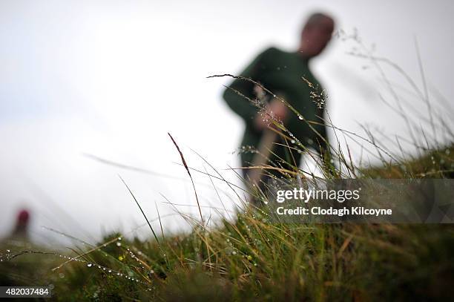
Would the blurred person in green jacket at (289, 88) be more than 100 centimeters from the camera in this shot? Yep
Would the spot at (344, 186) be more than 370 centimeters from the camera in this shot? Nope
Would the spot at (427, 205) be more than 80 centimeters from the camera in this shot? Yep
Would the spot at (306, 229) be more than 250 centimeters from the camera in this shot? Nope
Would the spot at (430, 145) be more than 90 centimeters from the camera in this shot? Yep
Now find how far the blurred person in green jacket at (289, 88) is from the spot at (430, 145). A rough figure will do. Around 102 centimeters.
